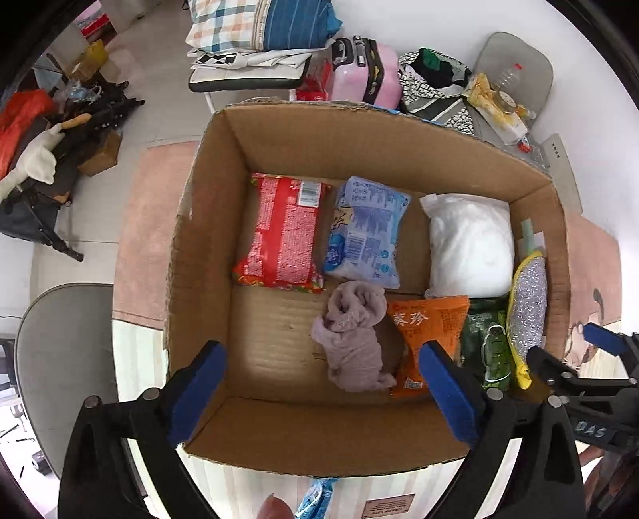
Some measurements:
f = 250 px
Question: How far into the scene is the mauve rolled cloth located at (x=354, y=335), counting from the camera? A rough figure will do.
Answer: The camera is separated from the mauve rolled cloth located at (x=354, y=335) by 181 mm.

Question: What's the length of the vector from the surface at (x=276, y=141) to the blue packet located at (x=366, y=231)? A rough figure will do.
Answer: As the crow flies, the surface at (x=276, y=141) to the blue packet located at (x=366, y=231) is 110 mm.

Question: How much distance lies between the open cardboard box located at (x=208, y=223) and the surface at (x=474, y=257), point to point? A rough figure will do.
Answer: Measured point to point, the open cardboard box located at (x=208, y=223) and the surface at (x=474, y=257) are 225 mm apart.

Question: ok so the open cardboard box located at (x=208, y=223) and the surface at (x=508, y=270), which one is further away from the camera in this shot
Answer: Of the open cardboard box located at (x=208, y=223) and the surface at (x=508, y=270), the one farther from the camera is the surface at (x=508, y=270).

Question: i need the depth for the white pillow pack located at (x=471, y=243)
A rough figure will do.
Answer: The white pillow pack located at (x=471, y=243) has a depth from the camera of 190 mm.

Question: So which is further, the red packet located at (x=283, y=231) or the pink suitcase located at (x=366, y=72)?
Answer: As for the red packet located at (x=283, y=231) and the pink suitcase located at (x=366, y=72), the farther away is the pink suitcase.

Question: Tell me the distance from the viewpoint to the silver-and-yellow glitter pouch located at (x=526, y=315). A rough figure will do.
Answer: The scene depth at the silver-and-yellow glitter pouch located at (x=526, y=315) is 175 mm.

